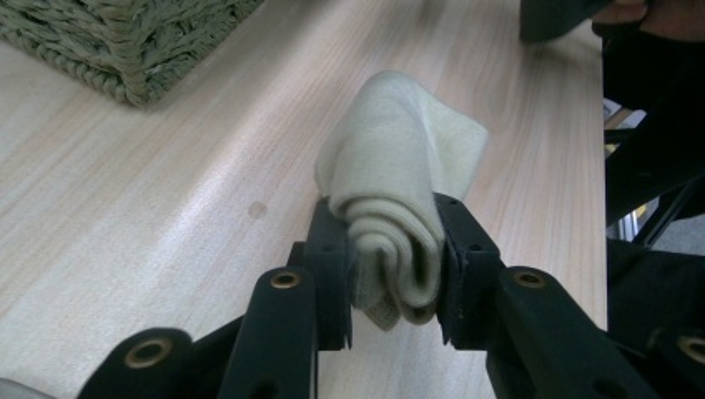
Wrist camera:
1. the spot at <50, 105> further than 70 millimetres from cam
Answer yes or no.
Yes
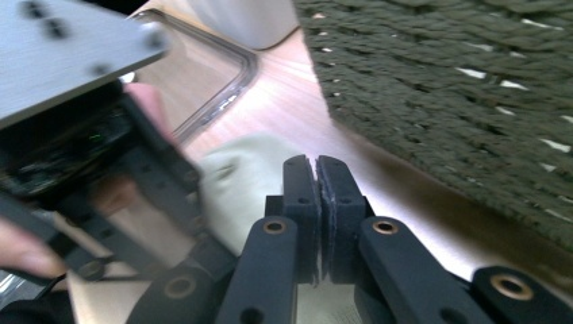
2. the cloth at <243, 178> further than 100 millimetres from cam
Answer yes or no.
Yes
